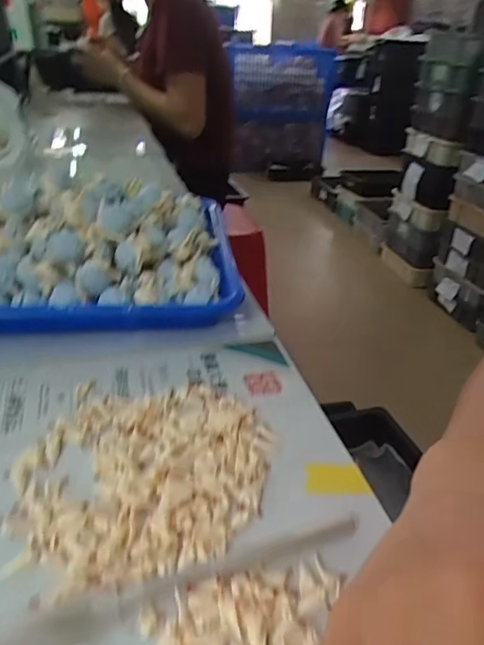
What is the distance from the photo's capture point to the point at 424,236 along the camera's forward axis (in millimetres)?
2071

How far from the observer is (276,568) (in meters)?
0.203

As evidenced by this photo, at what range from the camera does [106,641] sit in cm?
17.5

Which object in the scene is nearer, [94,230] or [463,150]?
[94,230]

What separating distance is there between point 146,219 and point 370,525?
0.969 ft

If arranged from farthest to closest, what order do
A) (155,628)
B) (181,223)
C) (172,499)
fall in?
(181,223) > (172,499) > (155,628)

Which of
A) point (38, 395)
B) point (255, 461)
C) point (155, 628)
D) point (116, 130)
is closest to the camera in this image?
point (155, 628)

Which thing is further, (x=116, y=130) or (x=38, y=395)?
(x=116, y=130)

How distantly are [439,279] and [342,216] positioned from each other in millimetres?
1022

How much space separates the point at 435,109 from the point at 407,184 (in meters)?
0.281

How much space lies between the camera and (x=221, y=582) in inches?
7.49

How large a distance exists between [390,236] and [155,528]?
2.157 meters

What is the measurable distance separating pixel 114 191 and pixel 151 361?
0.557 ft

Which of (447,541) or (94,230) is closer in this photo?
(447,541)

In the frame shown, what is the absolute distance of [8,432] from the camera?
273 millimetres

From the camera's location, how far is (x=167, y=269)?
1.283ft

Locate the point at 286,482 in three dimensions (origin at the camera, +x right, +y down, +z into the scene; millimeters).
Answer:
(24, 87, 258)

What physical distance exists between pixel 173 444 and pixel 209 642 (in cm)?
10.4

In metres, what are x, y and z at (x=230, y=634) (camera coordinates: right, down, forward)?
(-0.004, 0.118, 0.176)

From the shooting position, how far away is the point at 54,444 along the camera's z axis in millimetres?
260

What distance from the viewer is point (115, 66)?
1.270 meters

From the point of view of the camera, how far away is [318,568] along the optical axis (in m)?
0.201

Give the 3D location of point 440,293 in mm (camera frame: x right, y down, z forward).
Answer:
(802, -113, 1963)
